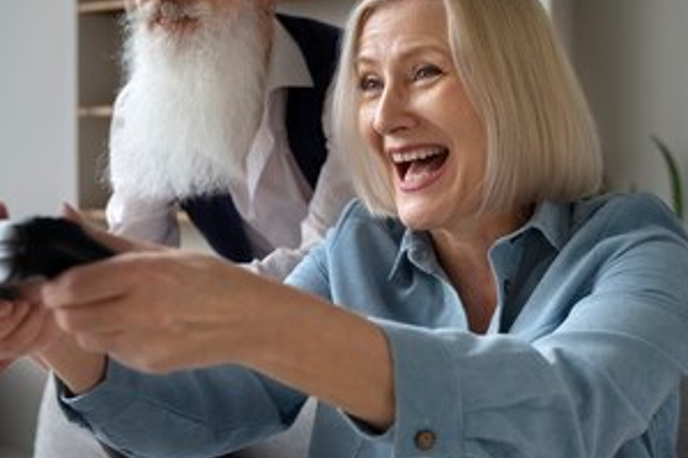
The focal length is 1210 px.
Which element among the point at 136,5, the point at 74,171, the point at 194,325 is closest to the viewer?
the point at 194,325

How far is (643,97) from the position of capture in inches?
152

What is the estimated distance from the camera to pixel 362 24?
1333 millimetres

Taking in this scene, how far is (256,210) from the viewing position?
2149 millimetres

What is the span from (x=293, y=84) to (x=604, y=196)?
98cm

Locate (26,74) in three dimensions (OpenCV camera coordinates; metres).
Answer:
(-1.22, -0.59, 4.72)

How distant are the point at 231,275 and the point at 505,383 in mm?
217

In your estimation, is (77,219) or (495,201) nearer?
(77,219)

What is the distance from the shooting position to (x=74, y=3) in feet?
15.1

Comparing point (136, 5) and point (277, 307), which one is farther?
point (136, 5)

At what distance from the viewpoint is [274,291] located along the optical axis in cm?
80

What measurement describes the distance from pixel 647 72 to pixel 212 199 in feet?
6.86

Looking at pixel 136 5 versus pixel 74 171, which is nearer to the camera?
pixel 136 5

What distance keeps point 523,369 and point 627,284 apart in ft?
0.78

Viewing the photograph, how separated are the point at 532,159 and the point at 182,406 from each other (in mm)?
437

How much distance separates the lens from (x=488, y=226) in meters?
1.30

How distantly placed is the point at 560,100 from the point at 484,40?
4.1 inches

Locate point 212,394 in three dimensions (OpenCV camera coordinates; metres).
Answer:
(-0.13, 0.16, 1.15)

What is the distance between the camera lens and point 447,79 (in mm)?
1253

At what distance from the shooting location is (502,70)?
1.23 metres

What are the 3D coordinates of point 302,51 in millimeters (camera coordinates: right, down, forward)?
(-75, -320, 2207)

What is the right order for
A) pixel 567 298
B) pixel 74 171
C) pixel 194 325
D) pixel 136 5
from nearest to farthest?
pixel 194 325, pixel 567 298, pixel 136 5, pixel 74 171

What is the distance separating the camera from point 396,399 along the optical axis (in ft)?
2.73
